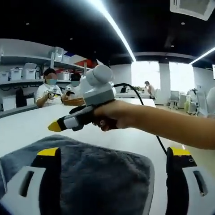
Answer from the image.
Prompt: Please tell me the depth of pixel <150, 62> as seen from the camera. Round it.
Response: 16 ft

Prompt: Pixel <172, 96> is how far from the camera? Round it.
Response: 14 ft

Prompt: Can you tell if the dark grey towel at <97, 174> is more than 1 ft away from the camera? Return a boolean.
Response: false

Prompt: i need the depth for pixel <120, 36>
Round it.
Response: 8 ft

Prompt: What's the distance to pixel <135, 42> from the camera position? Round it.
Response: 11 ft

